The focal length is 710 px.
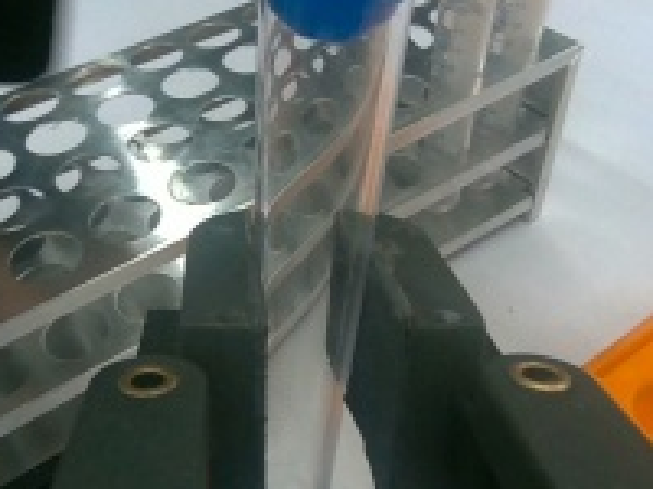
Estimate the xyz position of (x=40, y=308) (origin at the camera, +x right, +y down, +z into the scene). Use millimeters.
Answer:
(-68, 15, 161)

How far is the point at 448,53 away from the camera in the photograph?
22.1 centimetres

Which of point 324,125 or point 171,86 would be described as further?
point 171,86

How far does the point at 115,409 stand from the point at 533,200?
0.236 m

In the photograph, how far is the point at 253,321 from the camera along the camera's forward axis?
7.5 cm

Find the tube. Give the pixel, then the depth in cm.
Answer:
(305,298), 7.6 cm

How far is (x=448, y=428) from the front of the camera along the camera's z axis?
0.269ft

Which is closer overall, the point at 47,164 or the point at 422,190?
the point at 47,164

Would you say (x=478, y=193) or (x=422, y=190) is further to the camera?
(x=478, y=193)

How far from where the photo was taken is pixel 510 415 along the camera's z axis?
6.9cm

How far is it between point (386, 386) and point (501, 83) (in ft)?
0.537

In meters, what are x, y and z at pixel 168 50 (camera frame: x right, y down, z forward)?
(-0.056, -0.068, 0.248)

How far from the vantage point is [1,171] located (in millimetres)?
198

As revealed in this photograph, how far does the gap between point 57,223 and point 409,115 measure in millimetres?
105

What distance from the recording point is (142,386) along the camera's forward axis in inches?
2.84

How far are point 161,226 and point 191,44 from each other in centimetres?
9.6

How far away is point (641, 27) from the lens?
398 mm

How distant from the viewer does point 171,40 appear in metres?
0.251
